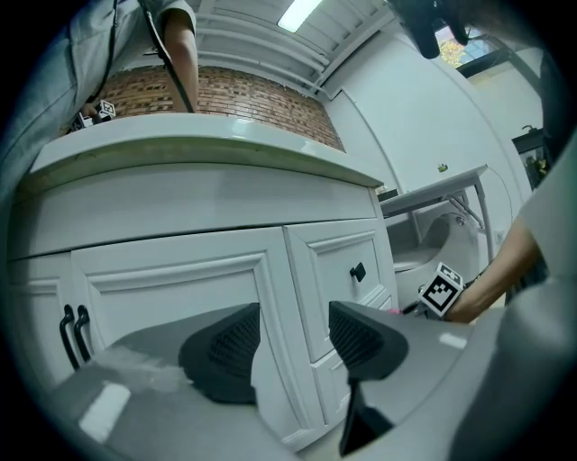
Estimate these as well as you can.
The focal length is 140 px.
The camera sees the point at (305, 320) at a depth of 7.0 inches.
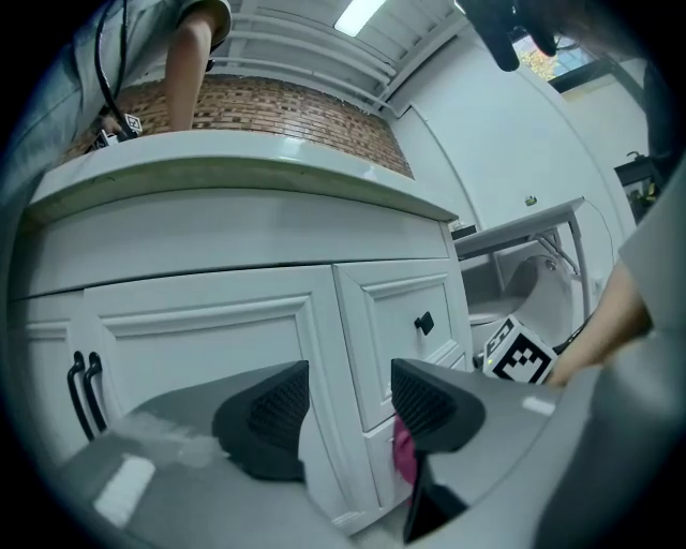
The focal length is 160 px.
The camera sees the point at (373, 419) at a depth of 6.8 inches.
